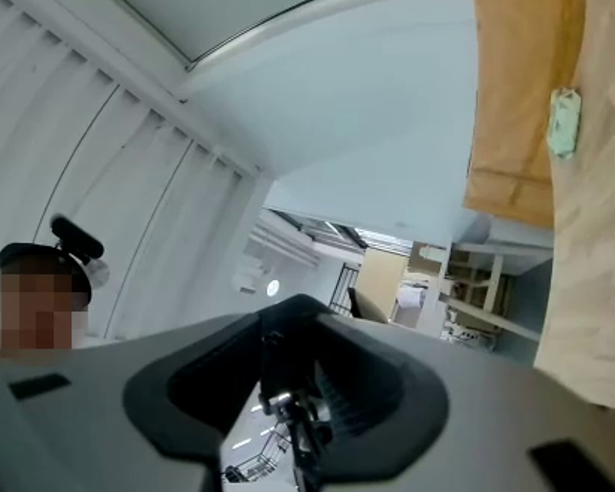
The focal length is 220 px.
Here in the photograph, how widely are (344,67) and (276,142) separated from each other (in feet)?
2.743

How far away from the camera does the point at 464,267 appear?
6.438 ft

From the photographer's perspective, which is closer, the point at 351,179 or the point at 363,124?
the point at 363,124

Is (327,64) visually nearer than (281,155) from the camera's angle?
Yes

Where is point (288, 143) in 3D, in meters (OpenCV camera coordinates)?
(-0.121, -0.693, 1.412)

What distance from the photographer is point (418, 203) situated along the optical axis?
155.7 cm

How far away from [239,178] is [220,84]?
1.158 metres

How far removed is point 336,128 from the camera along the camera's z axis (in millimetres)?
1088

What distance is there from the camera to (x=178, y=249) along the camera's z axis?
178.8 centimetres

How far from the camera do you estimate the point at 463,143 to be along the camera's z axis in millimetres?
834

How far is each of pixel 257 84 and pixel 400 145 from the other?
0.804 meters

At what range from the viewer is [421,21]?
0.402 m

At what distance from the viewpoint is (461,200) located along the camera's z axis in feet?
4.161

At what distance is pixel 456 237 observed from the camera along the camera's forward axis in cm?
181.3

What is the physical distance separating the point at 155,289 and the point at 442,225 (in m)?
2.467

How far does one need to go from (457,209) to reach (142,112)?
235.9cm

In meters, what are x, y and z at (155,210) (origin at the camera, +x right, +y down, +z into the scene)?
(-1.193, -0.240, 1.528)

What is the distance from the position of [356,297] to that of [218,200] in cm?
205.4

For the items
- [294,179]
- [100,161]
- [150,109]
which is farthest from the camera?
[294,179]

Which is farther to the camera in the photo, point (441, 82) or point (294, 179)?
point (294, 179)

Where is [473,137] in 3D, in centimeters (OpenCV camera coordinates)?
(67.8, -39.8, 72.5)

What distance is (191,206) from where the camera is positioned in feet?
5.804

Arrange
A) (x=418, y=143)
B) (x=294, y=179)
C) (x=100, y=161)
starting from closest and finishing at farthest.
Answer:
(x=418, y=143) < (x=100, y=161) < (x=294, y=179)
